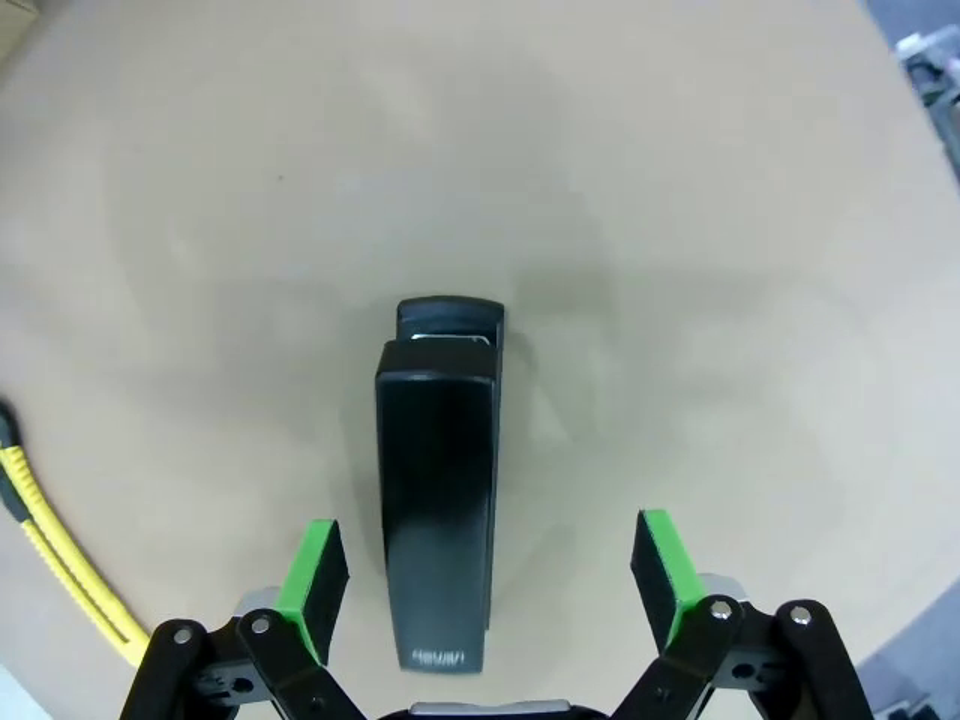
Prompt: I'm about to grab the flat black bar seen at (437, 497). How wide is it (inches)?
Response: About 1.1 in

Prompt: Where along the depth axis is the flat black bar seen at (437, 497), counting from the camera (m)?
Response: About 0.125 m

